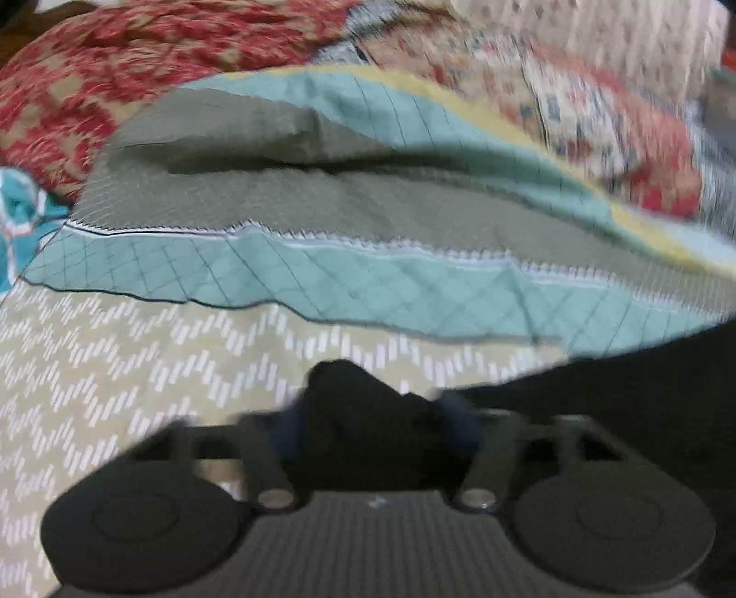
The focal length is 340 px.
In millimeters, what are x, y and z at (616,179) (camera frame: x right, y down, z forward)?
(313, -179, 343)

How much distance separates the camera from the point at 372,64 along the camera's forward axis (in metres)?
0.346

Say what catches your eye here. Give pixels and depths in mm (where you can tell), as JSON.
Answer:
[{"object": "black pants", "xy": [620, 382]}, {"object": "beige zigzag sheet", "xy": [115, 368], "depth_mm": 159}]

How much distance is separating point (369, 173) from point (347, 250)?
0.424 feet

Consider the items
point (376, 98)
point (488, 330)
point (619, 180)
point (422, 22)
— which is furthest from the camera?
point (422, 22)

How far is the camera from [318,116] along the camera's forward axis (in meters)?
0.306

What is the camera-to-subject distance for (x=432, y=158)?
31.9 cm

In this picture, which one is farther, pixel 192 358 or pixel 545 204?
pixel 545 204

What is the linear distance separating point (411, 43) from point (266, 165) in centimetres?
31.5

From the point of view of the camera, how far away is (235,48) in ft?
1.281

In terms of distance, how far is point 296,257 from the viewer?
0.778 ft

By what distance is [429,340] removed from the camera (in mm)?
197

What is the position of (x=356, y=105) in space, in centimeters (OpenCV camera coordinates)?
(-2.1, -21.5, 30.4)

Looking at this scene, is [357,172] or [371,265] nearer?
[371,265]

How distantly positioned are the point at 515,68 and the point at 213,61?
1.456 ft

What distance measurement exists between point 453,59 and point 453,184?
0.710 feet

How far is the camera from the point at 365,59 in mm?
359

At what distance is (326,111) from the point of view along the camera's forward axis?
0.305m
